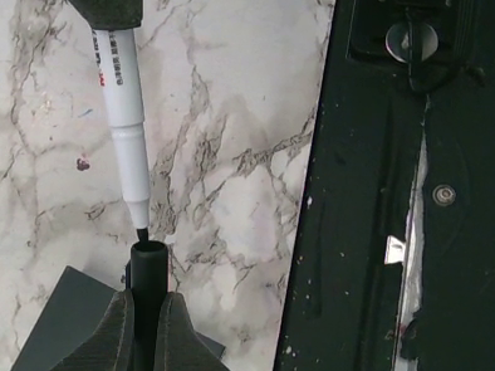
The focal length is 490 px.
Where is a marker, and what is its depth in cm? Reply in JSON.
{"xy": [116, 50], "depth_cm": 11.6}
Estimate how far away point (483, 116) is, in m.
0.286
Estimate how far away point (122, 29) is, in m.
0.113
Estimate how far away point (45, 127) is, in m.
0.327
